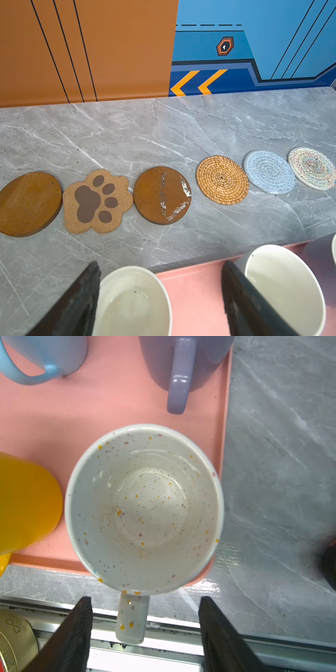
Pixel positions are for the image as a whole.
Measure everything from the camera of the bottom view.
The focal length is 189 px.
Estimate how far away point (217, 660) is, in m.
0.077
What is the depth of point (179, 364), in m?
0.130
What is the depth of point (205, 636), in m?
0.085
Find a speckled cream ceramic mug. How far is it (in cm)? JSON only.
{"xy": [144, 507], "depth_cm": 19.1}
